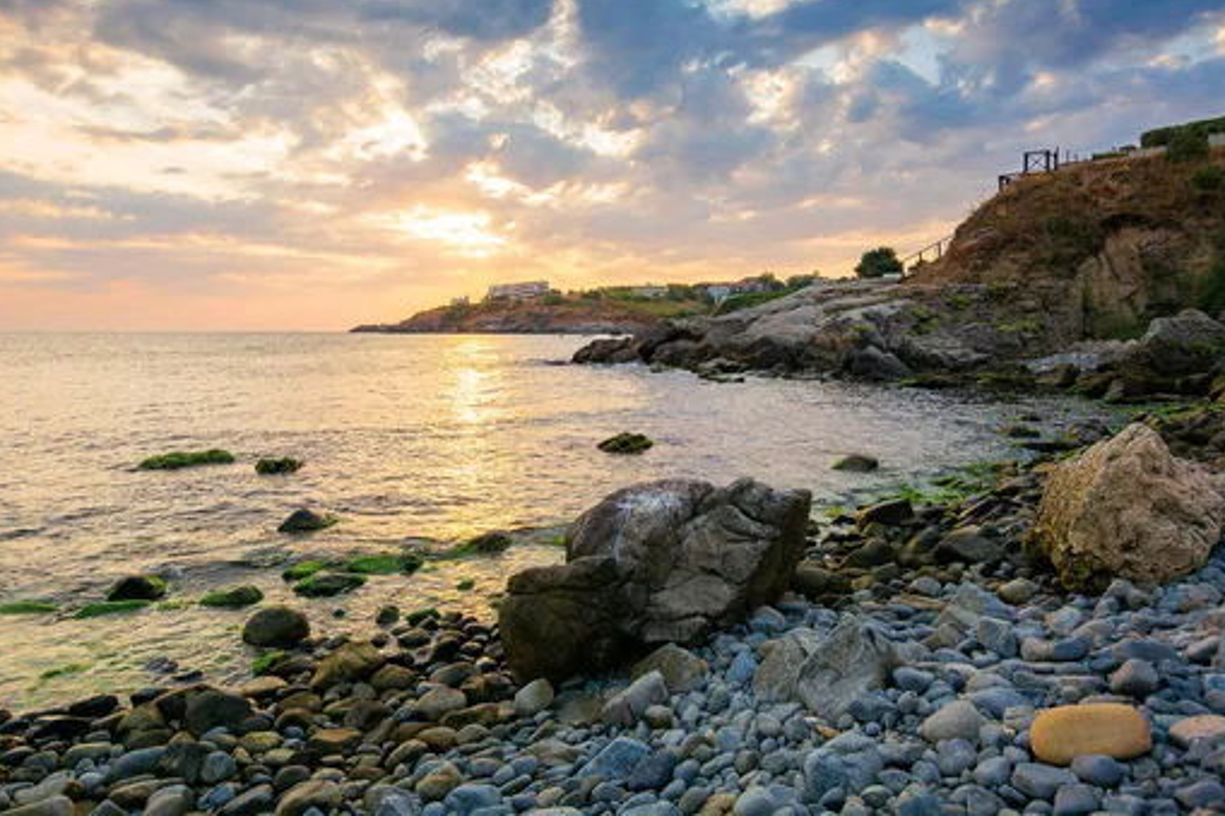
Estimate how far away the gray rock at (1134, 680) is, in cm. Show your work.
Edge pixels: (1109, 678), (1160, 678)
Actual span ≈ 32.9 cm
Span in pixels = 1160 - 1109 = 51 px
Focal length ≈ 790 px
Depth = focal length * actual span / span in pixels = 790 * 32.9 / 51 = 509.6 cm
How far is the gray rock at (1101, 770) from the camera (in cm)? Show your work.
Edge pixels: (1070, 764), (1125, 775)
Actual span ≈ 30.4 cm
Span in pixels = sqrt((1125 - 1070)^2 + (775 - 764)^2) = 56 px
Depth = focal length * actual span / span in pixels = 790 * 30.4 / 56 = 428.9 cm
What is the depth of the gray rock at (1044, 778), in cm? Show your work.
Edge pixels: (1014, 770), (1077, 783)
Actual span ≈ 36.2 cm
Span in pixels = sqrt((1077 - 1014)^2 + (783 - 770)^2) = 64 px
Depth = focal length * actual span / span in pixels = 790 * 36.2 / 64 = 446.8 cm
